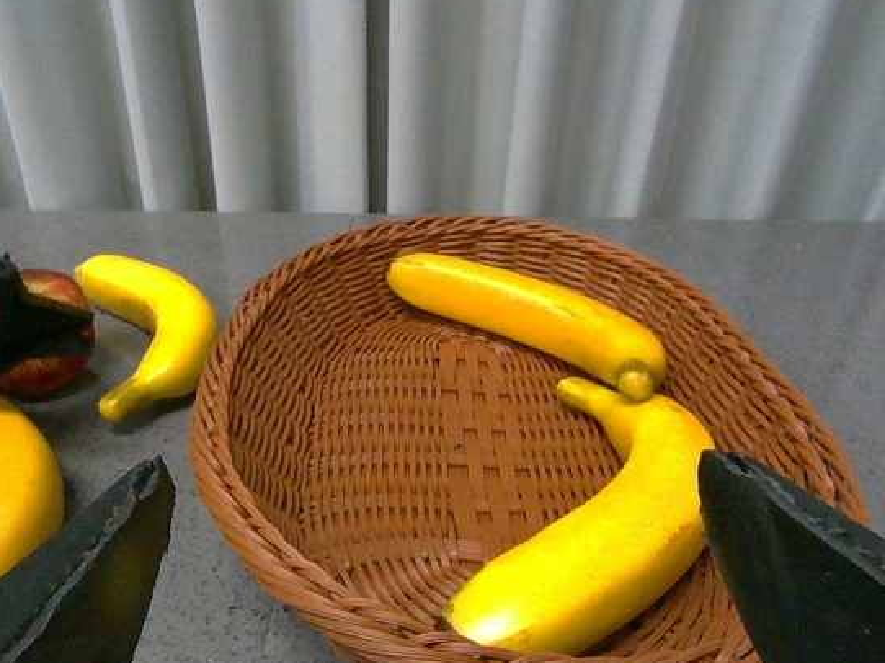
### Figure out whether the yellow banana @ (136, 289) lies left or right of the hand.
I'd say left.

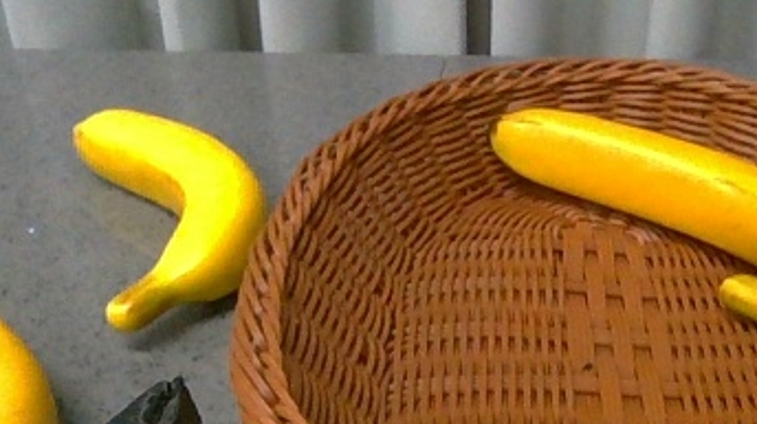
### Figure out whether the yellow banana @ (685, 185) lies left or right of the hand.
I'd say right.

